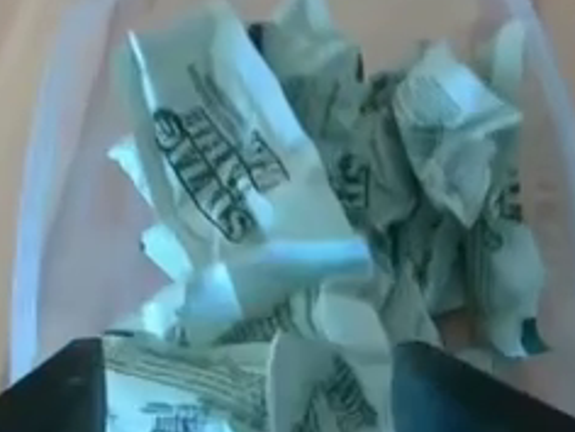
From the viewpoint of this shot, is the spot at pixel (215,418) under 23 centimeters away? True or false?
True
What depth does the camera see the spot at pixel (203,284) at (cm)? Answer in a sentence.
The spot at pixel (203,284) lies at roughly 12.9 centimeters from the camera.
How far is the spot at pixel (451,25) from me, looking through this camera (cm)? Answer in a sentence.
In this image, the depth of the spot at pixel (451,25) is roughly 19.6 centimeters.
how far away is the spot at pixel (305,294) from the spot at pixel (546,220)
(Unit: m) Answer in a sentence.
Between the spot at pixel (546,220) and the spot at pixel (305,294), the distance is 0.070 meters.
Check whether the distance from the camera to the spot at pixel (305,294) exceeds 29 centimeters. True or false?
False
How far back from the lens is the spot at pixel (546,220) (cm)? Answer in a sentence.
The spot at pixel (546,220) is at a depth of 17.4 centimeters.
